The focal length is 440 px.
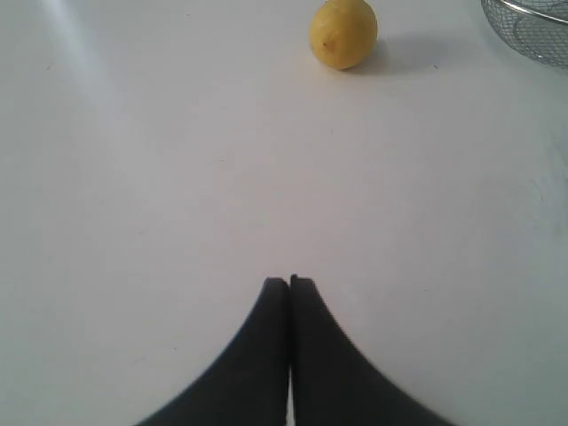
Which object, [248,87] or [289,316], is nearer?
[289,316]

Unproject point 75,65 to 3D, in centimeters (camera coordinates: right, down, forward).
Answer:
(-20.5, -12.7, 43.6)

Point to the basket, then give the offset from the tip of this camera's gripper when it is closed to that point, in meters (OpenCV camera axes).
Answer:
[531, 26], offset (0.196, -0.165, 0.232)

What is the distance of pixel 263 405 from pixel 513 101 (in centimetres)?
35.3

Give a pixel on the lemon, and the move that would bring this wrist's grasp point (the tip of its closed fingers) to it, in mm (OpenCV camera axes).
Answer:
[343, 33], offset (47, -159, 229)

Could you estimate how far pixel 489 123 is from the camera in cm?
33.1

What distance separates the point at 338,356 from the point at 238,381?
0.063 feet

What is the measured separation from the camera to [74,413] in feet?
0.699

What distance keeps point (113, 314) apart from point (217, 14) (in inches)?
14.09

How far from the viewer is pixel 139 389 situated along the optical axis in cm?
21.8

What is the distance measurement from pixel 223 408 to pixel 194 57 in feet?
1.345

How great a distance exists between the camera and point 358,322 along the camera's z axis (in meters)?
0.232

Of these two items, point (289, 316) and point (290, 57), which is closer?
point (289, 316)

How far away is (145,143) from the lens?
0.347m

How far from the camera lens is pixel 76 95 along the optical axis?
0.400m

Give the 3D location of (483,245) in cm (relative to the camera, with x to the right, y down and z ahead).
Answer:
(11.8, 3.1, 25.9)

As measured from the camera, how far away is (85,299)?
25.4 centimetres

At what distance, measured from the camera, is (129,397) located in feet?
0.708

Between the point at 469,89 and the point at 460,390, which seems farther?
the point at 469,89
